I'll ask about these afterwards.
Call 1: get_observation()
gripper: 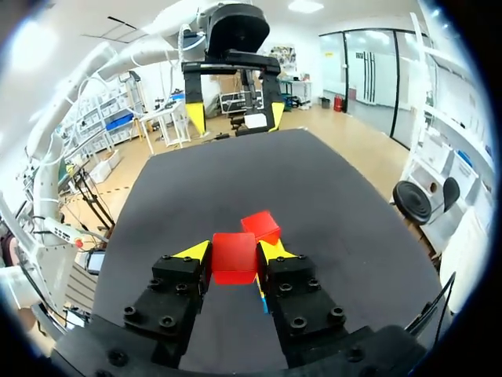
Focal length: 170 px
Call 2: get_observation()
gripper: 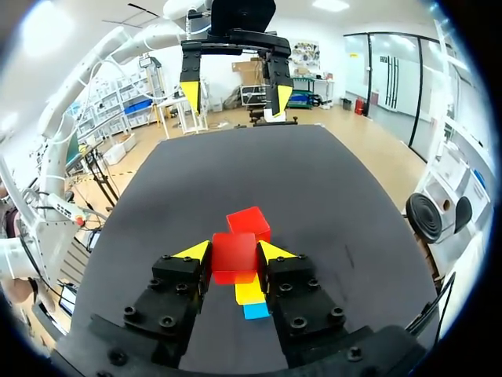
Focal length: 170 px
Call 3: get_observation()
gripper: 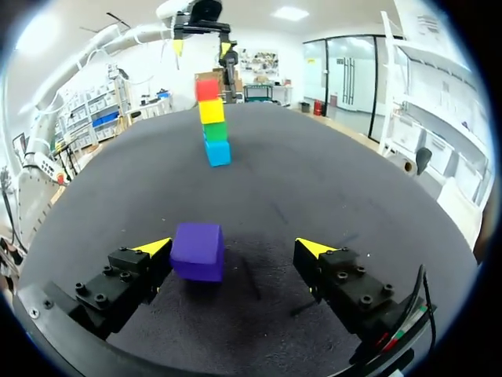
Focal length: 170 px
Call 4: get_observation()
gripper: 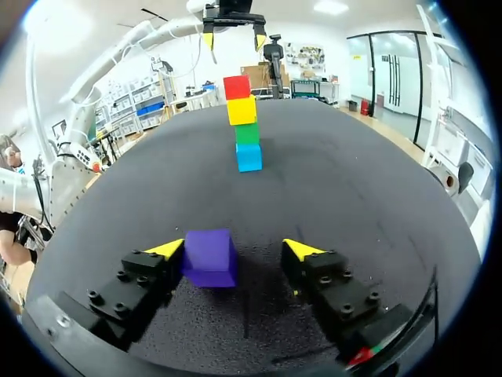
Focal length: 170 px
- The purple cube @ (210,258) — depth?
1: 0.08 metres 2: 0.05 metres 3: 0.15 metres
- 1: 0.08 metres
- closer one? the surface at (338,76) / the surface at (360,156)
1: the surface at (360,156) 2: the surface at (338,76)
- 1: the surface at (360,156)
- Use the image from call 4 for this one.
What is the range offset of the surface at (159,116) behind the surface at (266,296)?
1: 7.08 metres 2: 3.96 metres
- 2: 3.96 metres
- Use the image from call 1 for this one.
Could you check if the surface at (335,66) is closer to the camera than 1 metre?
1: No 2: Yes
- 1: No
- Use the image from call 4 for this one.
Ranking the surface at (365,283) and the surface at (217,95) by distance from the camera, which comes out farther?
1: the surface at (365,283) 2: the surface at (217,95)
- 2: the surface at (217,95)
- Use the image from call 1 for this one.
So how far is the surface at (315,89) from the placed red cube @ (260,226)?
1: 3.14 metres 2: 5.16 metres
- 2: 5.16 metres
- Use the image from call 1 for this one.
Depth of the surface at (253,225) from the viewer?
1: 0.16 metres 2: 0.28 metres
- 1: 0.16 metres
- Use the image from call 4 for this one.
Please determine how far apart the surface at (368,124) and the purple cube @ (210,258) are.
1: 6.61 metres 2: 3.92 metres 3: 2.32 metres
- 2: 3.92 metres
